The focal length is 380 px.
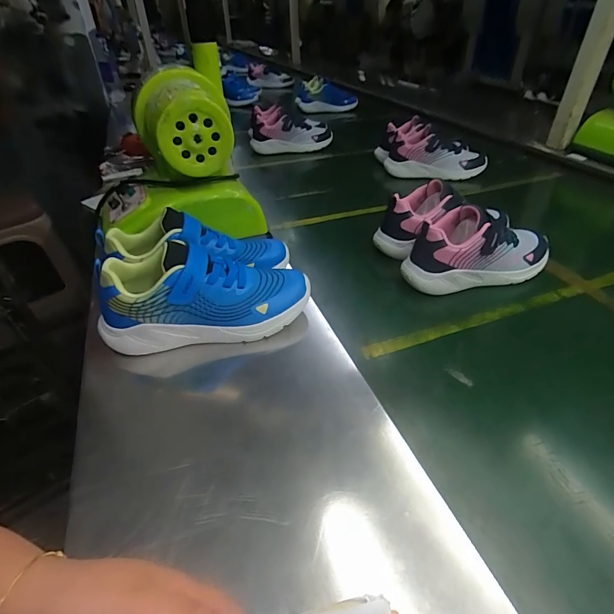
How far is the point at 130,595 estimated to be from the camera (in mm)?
185

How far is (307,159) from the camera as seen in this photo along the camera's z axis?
3.368 feet

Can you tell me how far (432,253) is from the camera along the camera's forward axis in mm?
499

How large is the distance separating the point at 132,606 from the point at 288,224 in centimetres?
61.5

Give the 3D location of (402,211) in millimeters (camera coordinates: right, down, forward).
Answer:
(140, -140, 558)

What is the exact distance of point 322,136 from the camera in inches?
40.48

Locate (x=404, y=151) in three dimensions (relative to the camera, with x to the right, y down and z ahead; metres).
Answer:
(0.215, -0.343, 0.843)

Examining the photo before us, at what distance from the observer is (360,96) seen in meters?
1.437

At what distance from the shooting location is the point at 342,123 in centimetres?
137.3

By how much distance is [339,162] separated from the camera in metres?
1.043

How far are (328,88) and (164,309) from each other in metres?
1.281

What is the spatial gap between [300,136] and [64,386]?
2.773ft

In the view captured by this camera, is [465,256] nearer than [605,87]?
Yes

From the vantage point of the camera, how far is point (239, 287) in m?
0.414

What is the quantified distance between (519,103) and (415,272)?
1600 millimetres

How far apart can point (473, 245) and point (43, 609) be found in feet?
1.677

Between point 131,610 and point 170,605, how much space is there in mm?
18

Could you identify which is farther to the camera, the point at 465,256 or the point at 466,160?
the point at 466,160

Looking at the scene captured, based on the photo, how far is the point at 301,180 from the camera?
40.51 inches

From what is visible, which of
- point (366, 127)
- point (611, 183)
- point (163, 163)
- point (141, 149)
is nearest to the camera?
point (163, 163)

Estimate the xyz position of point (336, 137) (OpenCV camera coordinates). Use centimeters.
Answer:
(10.6, -60.0, 135.0)

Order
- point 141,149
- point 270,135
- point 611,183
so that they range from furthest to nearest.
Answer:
point 270,135
point 141,149
point 611,183

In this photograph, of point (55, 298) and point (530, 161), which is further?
point (55, 298)
